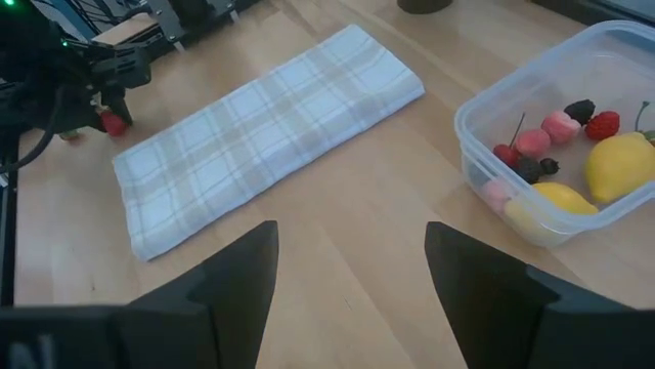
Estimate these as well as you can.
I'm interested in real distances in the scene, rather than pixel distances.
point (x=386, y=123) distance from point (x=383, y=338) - 22.4 cm
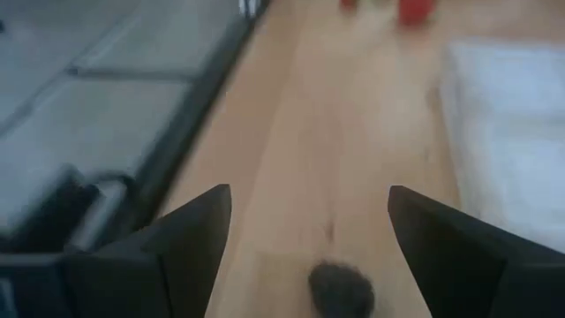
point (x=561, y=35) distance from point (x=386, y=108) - 20.4 cm
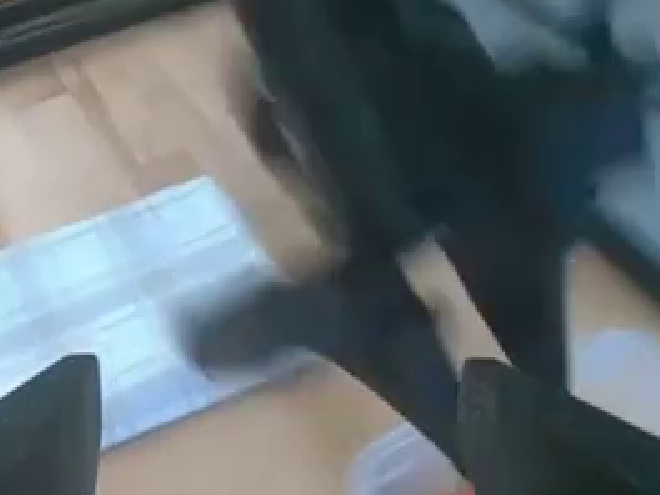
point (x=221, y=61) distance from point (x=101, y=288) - 27.5 cm
